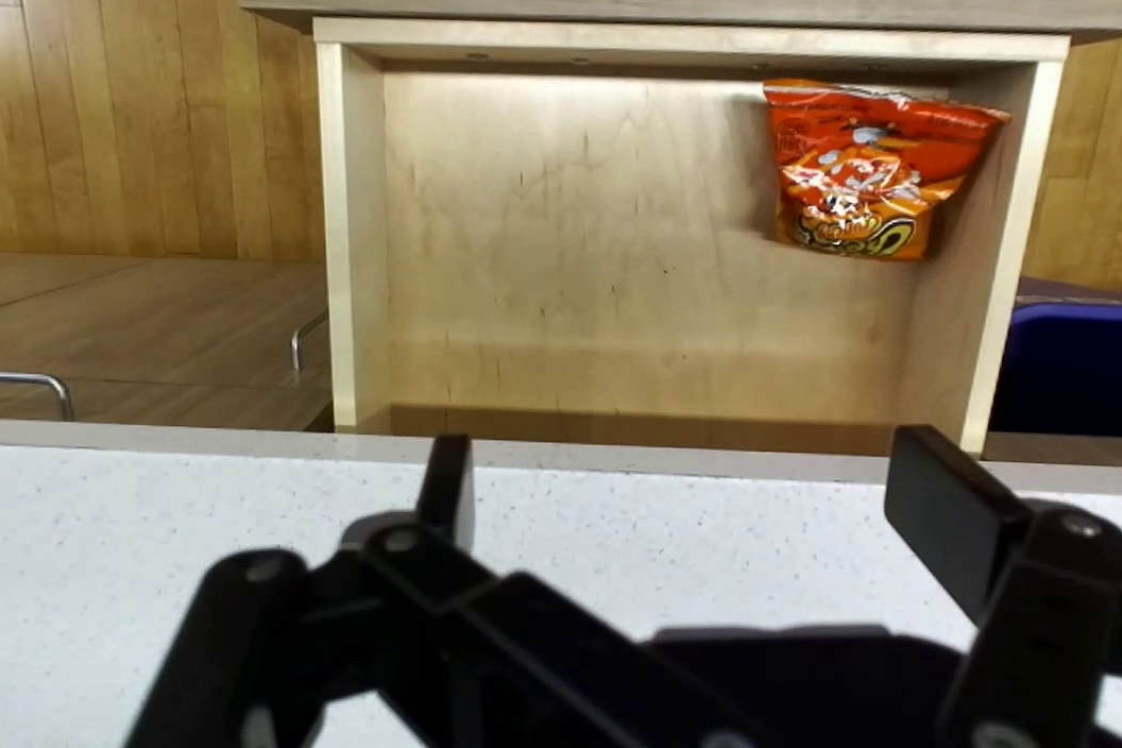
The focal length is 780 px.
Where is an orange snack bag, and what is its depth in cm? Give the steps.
Location: (874, 150)
Opposite edges: (865, 256), (887, 94)
Size in pixels = √((887 − 865)² + (256 − 94)²) = 163 px
Actual size ≈ 9.0 cm
Distance = focal length × actual size ÷ size in pixels = 780 × 9.0 ÷ 163 = 43.1 cm
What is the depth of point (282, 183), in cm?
119.2
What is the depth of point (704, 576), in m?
0.393
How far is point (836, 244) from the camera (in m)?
0.454
